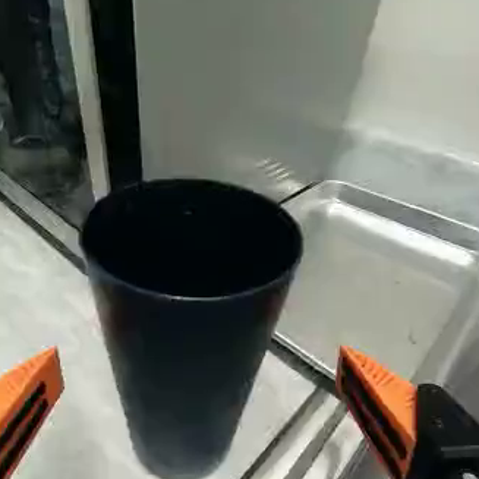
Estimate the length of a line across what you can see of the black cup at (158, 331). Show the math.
True span ≈ 12.6 cm
Endpoints: (127, 418), (213, 182)
Apparent span = √((213 − 127)² + (418 − 182)²) = 251 px
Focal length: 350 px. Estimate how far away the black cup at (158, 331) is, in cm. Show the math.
Distance = focal length × true span / apparent span = 350 × 12.6 / 251 = 17.6 cm
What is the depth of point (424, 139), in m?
0.457
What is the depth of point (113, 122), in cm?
21.6
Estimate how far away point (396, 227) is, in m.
0.451
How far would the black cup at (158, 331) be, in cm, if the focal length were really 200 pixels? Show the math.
Distance = focal length × true span / apparent span = 200 × 12.6 / 251 = 10.0 cm
